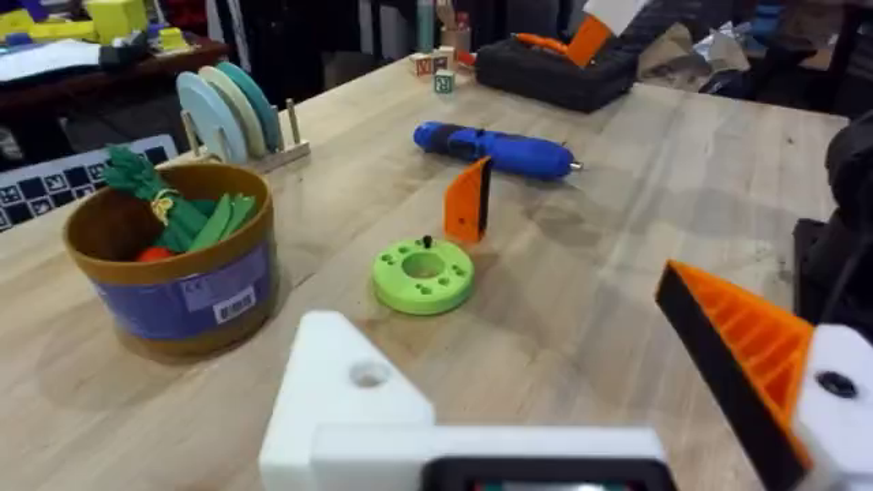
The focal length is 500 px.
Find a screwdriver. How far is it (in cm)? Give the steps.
Pixel: (532, 157)
Edges: (493, 166), (501, 133)
Span in the image = sqrt((501 - 493)^2 + (166 - 133)^2) = 34 px
Real span: about 4.0 cm
Depth = focal length * real span / span in the image = 500 * 4.0 / 34 = 58.8 cm
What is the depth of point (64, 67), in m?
1.223
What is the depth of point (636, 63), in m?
0.836
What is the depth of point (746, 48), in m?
1.554
